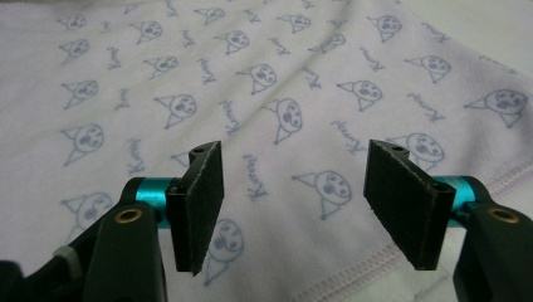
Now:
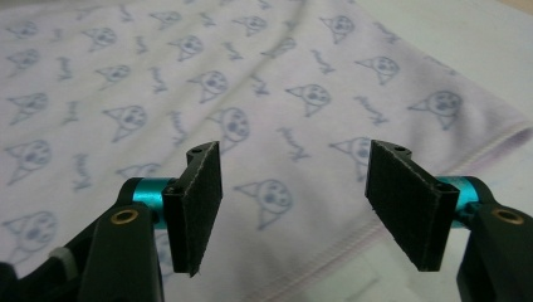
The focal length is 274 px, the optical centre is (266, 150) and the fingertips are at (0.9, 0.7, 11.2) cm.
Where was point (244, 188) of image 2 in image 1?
[302, 177]
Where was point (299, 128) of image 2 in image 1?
[354, 122]
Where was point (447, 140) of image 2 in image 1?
[513, 138]
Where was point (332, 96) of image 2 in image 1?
[384, 92]
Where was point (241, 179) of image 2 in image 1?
[299, 169]
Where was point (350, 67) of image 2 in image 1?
[400, 65]
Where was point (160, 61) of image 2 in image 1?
[207, 53]
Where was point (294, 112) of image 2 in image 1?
[347, 106]
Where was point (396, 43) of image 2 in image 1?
[447, 43]
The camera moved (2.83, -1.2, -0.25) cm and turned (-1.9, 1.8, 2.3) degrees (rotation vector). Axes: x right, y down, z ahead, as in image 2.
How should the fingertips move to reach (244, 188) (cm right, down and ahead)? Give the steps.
Same point in image 1: (302, 177)
Lens distortion: small
Corrected for the turn = (302, 177) rotated by (1.9, -1.8, -2.3) degrees = (294, 166)
Shift in x = 294 - 244 = 50 px
Pixels from centre = 294 - 266 = 28 px
Depth = (focal length * move right - pixels from centre * move ahead) / shift = (274 * 2.83 - 28 * (-0.25)) / 50 = (775.42 - (-7)) / 50 = 782.42 / 50 = 15.6 cm
Right of the camera = (x - centre x) * depth / focal length = (244 - 266) * 15.6 / 274 = -1.3 cm
Down from the camera = (y - centre y) * depth / focal length = (188 - 150) * 15.6 / 274 = 2.2 cm
From the fingertips = (right, down, depth) - fingertips = (-1.3, 2.2, 15.6) - (0.9, 0.7, 11.2) = (-2.2, 1.5, 4.4) cm
Between the fingers? no
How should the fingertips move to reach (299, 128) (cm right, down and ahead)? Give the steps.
Same point in image 1: (354, 122)
Lens distortion: small
Corrected for the turn = (354, 122) rotated by (1.9, -1.8, -2.3) degrees = (344, 110)
Shift in x = 344 - 299 = 45 px
Pixels from centre = 344 - 266 = 78 px
Depth = (focal length * move right - pixels from centre * move ahead) / shift = (274 * 2.83 - 78 * (-0.25)) / 45 = (775.42 - (-19.5)) / 45 = 794.92 / 45 = 17.7 cm
Right of the camera = (x - centre x) * depth / focal length = (299 - 266) * 17.7 / 274 = 2.1 cm
Down from the camera = (y - centre y) * depth / focal length = (128 - 150) * 17.7 / 274 = -1.4 cm
From the fingertips = (right, down, depth) - fingertips = (2.1, -1.4, 17.7) - (0.9, 0.7, 11.2) = (1.2, -2.1, 6.5) cm
Between the fingers? no
